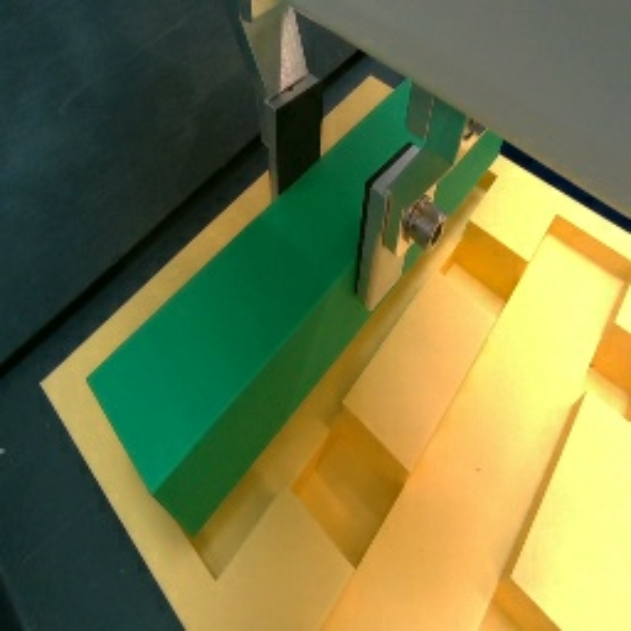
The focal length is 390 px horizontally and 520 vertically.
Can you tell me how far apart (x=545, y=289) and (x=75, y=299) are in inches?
10.53

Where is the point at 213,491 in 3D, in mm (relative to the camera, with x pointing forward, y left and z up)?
(125, 31, -42)

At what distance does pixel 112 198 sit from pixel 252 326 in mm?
179

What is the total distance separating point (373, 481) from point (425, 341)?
0.051 m

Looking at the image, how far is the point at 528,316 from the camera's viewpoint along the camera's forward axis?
0.183m

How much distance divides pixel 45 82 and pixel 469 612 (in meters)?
0.294

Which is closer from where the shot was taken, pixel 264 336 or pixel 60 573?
pixel 264 336

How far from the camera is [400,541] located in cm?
14.2

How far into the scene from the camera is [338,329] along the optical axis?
0.480 feet

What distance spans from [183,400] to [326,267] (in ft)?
0.185

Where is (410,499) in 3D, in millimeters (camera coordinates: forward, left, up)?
(148, -39, -52)

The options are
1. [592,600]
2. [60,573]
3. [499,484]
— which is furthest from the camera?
[60,573]

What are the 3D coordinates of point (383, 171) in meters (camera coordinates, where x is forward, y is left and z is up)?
(0.115, -0.022, 0.033)

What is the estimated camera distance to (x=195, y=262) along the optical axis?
0.617 feet

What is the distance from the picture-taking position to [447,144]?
101 millimetres

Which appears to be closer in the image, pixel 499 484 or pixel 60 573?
pixel 499 484

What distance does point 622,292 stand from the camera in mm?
187

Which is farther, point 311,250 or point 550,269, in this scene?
point 550,269

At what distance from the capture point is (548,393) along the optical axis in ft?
0.546

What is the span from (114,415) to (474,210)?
7.10 inches

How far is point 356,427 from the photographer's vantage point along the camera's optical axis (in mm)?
158

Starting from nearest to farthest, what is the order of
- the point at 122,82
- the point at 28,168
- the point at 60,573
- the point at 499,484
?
the point at 499,484
the point at 60,573
the point at 28,168
the point at 122,82

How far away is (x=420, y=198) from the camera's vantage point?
109 millimetres
